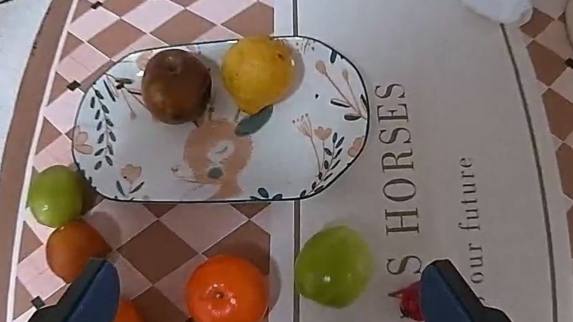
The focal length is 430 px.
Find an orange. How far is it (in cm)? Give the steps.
Location: (226, 289)
Endpoints: (186, 294), (267, 294)
Size in the image = 267 - 186 = 81 px
True size ~ 6.0 cm
Depth = focal length * true size / size in the image = 430 * 6.0 / 81 = 31.9 cm
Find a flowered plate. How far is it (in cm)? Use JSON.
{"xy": [288, 151], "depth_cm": 37.1}
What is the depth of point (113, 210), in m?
0.384
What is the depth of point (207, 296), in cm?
29.6
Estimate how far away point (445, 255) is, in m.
0.323
